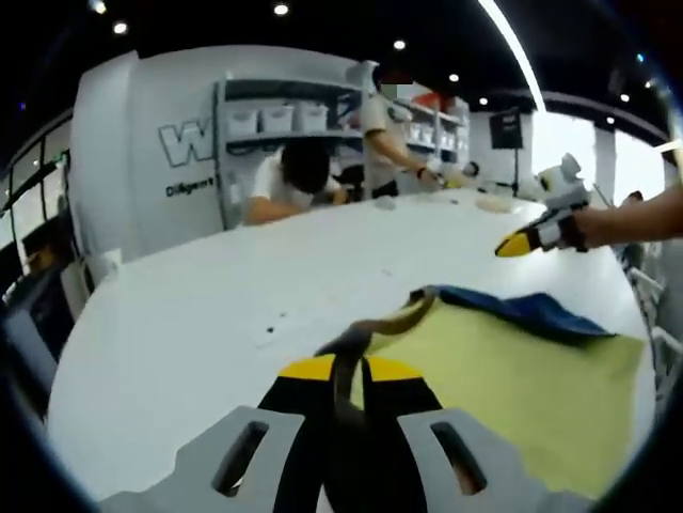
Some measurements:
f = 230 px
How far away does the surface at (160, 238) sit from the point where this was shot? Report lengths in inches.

Estimated at 70.0 inches.

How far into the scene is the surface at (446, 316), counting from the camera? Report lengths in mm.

Maybe 297 millimetres.

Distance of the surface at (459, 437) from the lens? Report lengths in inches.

That's 1.7 inches.

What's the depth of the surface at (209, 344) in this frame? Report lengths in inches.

Looks like 10.2 inches.

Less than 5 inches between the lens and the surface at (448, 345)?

No.

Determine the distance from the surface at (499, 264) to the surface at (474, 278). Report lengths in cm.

~11.8 centimetres

